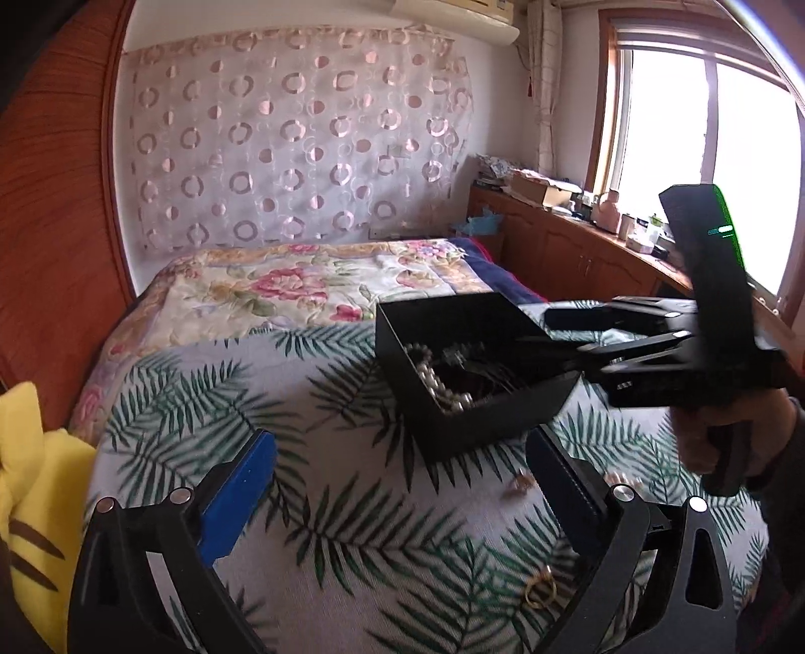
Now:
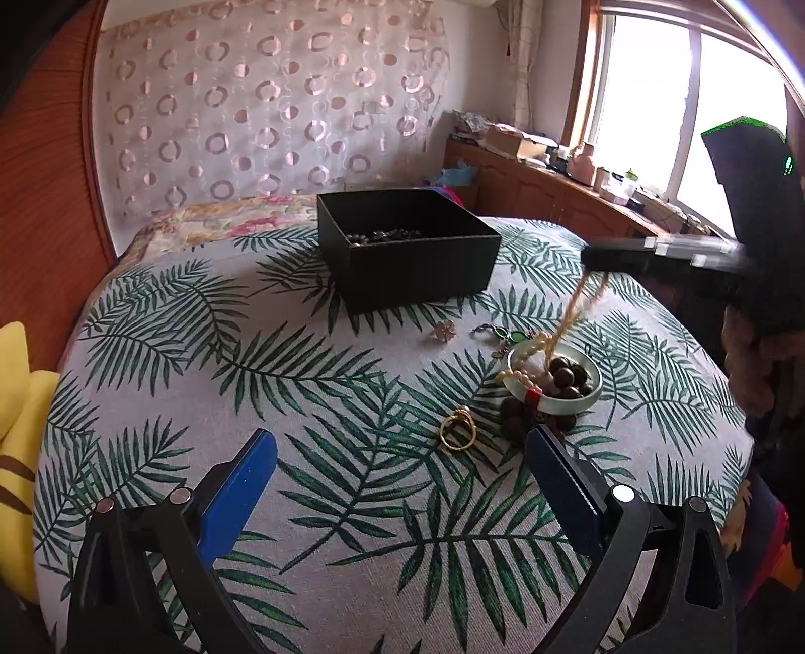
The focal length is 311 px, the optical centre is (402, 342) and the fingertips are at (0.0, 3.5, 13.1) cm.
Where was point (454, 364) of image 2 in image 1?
[534, 518]
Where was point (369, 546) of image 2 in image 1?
out of view
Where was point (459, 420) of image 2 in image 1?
[541, 580]
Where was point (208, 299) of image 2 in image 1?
[256, 430]
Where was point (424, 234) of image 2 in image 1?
[490, 351]
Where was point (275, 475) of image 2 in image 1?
[374, 647]
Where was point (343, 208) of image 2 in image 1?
[405, 317]
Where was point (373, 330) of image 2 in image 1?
[453, 484]
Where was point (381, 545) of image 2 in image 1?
out of view
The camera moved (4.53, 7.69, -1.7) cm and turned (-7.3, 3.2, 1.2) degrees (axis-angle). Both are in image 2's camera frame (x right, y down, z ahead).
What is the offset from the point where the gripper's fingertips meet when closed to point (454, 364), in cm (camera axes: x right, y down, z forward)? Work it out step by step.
In image 1: (534, 518)
Lens distortion: too large to triangulate
Depth by eye ≈ 20.1 cm
Right of the camera = (x - centre x) × depth / focal length = (454 - 402) × 20.1 / 311 = 3.4 cm
Down from the camera = (y - centre y) × depth / focal length = (364 - 342) × 20.1 / 311 = 1.4 cm
Offset = (right, down, depth) - fingertips = (3.4, 1.4, 20.1) - (0.0, 3.5, 13.1) = (3.4, -2.1, 7.0) cm
Between the fingers? no
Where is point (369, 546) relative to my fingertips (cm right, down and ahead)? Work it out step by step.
In image 1: out of view, so can't triangulate
Depth by eye ≈ 11.5 cm
Right of the camera ≈ -1.4 cm
Down from the camera ≈ 9.0 cm
Offset = (right, down, depth) - fingertips = (-1.4, 9.0, 11.5) - (0.0, 3.5, 13.1) = (-1.4, 5.5, -1.6) cm
Between the fingers? no
